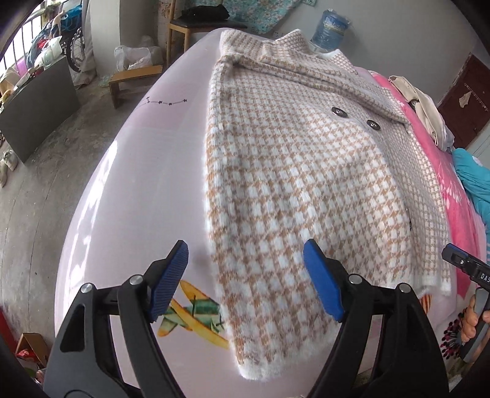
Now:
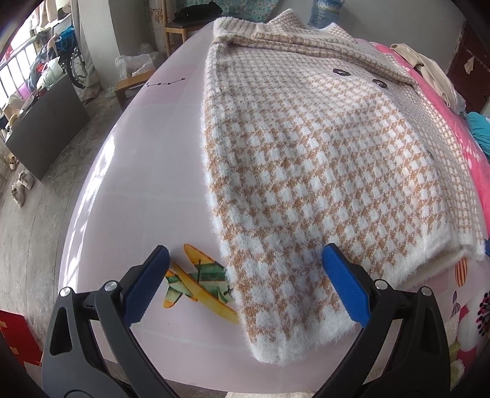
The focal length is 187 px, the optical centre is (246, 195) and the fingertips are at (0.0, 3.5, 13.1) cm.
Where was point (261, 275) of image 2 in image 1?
[249, 314]
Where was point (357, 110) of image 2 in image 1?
[349, 164]
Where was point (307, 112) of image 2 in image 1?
[302, 162]
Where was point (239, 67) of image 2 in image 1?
[242, 96]
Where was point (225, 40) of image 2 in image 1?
[231, 60]
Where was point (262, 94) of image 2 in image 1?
[262, 135]
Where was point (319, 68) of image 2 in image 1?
[318, 104]
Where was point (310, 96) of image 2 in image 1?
[307, 141]
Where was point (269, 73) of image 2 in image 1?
[270, 107]
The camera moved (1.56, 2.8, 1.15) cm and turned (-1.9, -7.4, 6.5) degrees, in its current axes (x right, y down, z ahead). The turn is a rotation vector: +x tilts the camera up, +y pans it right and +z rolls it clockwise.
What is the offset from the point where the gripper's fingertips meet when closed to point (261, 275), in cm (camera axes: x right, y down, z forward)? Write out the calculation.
In image 1: (249, 314)
Lens distortion: too large to triangulate
Depth ≈ 8.3 cm
Right of the camera ≈ 0.7 cm
Down from the camera ≈ 3.8 cm
From the fingertips = (right, down, depth) - fingertips = (0.7, 3.8, 8.3) - (0.0, 3.5, 13.1) = (0.7, 0.3, -4.8) cm
Between the fingers? maybe
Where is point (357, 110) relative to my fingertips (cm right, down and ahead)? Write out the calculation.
In image 1: (349, 164)
Lens distortion: too large to triangulate
Depth ≈ 13.6 cm
Right of the camera ≈ 10.2 cm
Down from the camera ≈ -7.7 cm
From the fingertips = (right, down, depth) - fingertips = (10.2, -7.7, 13.6) - (0.0, 3.5, 13.1) = (10.2, -11.2, 0.5) cm
Between the fingers? no
